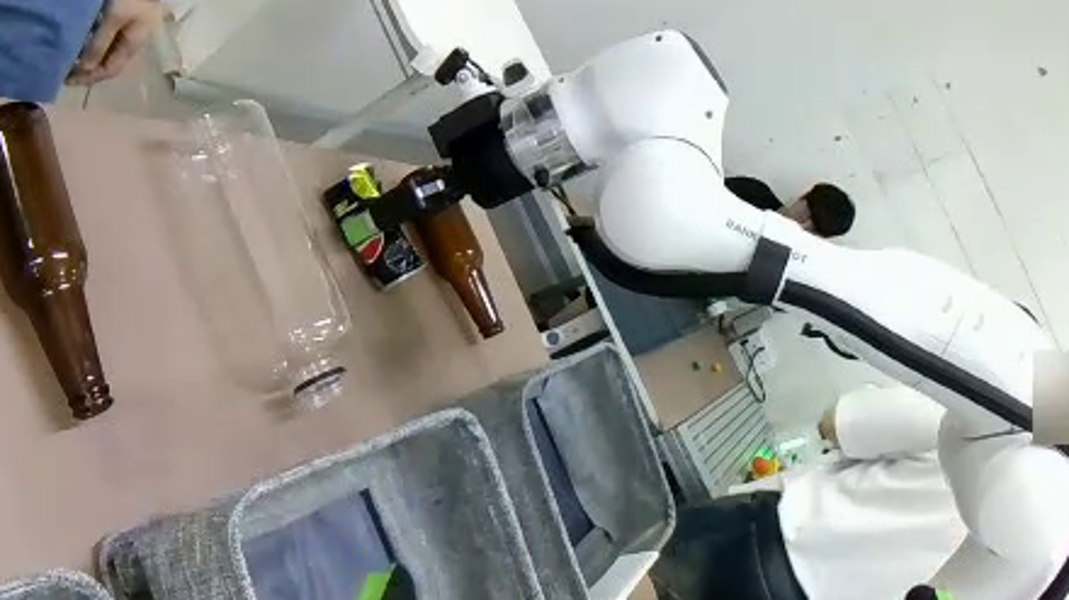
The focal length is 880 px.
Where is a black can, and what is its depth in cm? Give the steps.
Location: (387, 256)
Opposite edges: (343, 180), (401, 281)
Apparent size = sqrt((401 - 343)^2 + (281 - 180)^2) = 116 px
True size ≈ 10.6 cm
Distance from the camera = focal length * true size / apparent size = 880 * 10.6 / 116 = 80.4 cm
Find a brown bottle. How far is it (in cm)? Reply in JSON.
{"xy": [42, 256], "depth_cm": 42.1}
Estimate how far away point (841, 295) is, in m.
0.62
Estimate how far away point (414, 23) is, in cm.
113.1
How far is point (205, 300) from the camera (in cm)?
58.4
